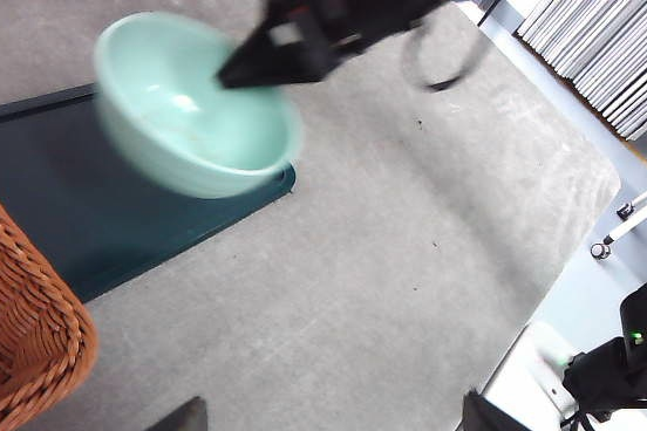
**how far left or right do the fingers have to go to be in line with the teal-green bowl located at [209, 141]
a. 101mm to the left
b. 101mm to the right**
a

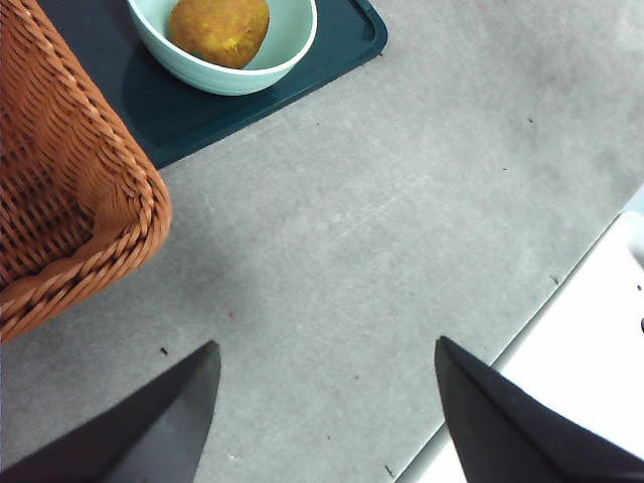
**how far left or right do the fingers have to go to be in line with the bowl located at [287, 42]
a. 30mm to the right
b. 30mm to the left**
b

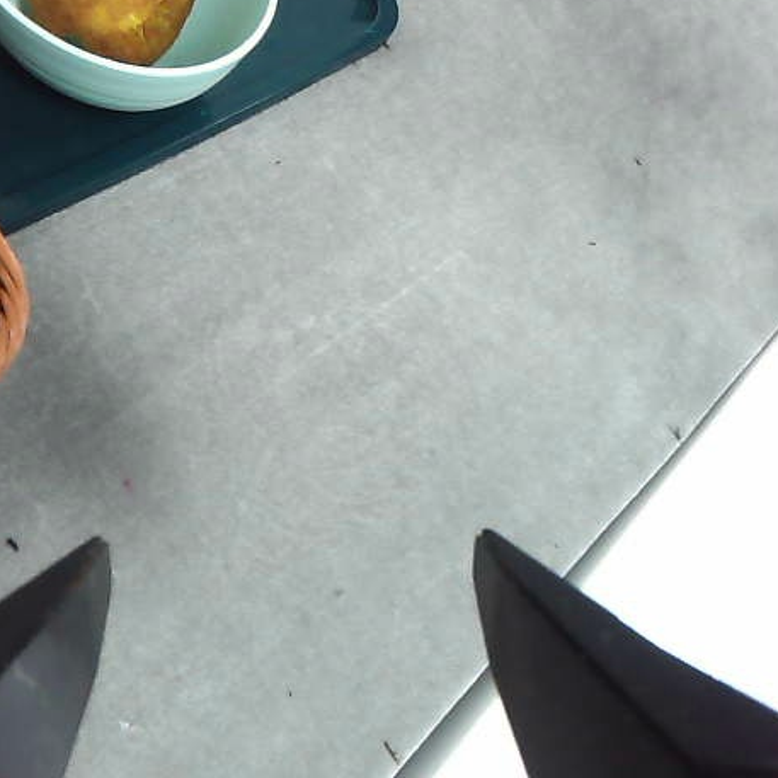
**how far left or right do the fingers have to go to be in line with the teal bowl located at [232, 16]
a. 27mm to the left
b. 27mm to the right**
a

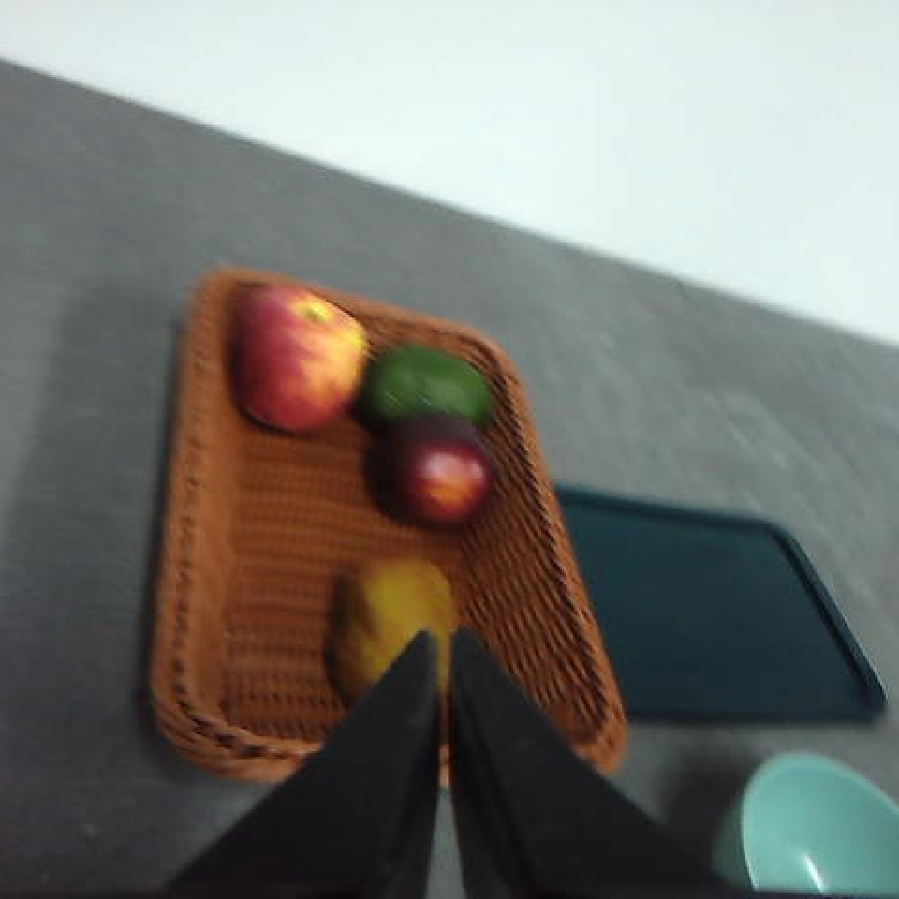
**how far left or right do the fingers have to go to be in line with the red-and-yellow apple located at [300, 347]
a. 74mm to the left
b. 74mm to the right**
a

